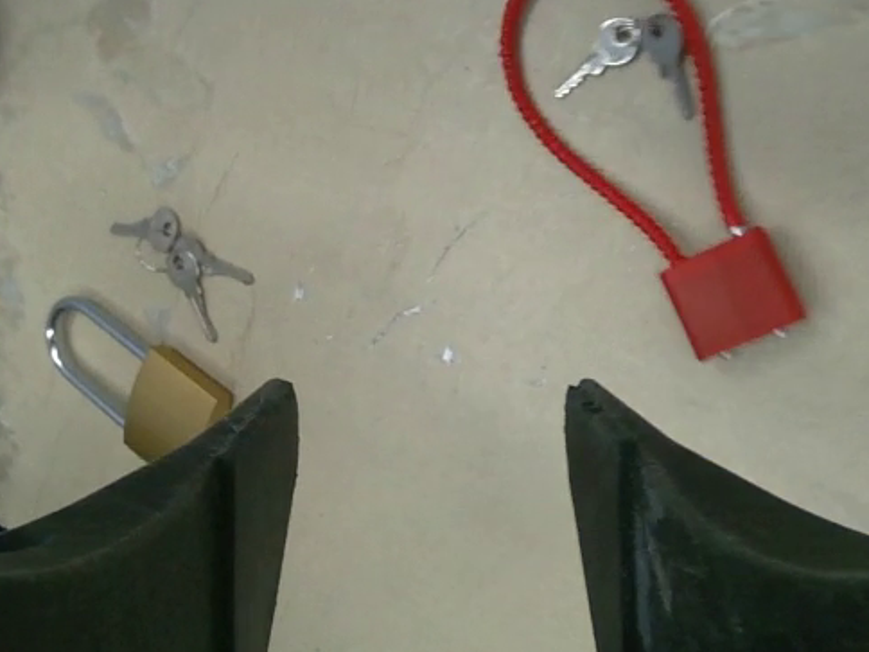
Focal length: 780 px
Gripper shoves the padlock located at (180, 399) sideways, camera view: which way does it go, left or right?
left

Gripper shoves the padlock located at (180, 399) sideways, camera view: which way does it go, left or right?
left

